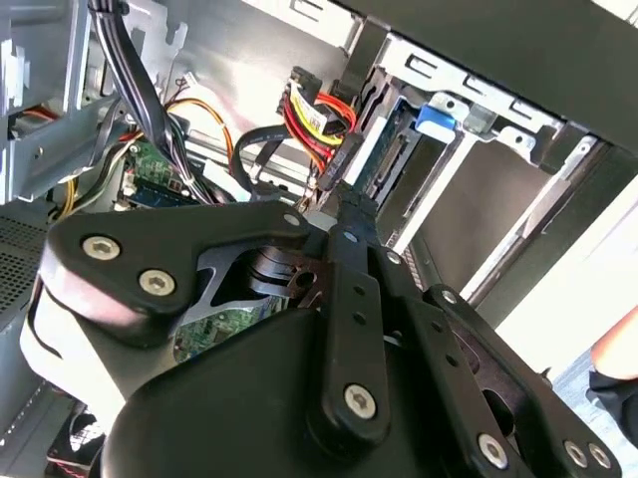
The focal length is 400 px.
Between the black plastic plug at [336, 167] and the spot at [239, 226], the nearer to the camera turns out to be the spot at [239, 226].
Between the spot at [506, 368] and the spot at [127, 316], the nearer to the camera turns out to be the spot at [127, 316].
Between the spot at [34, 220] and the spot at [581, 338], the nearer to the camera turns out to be the spot at [34, 220].
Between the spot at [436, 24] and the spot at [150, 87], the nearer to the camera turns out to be the spot at [436, 24].
